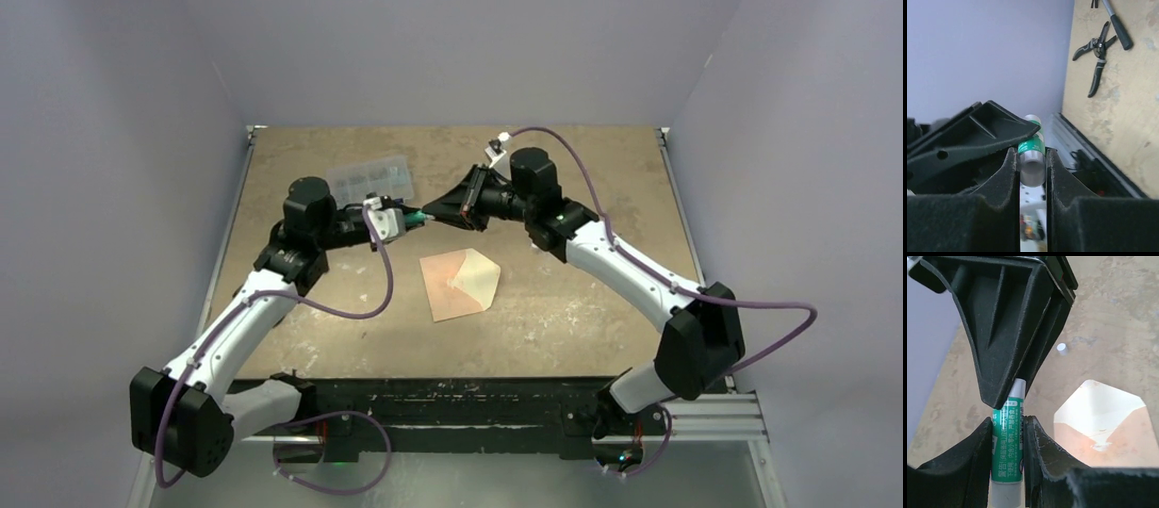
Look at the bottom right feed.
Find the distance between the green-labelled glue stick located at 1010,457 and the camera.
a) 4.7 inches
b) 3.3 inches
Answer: a
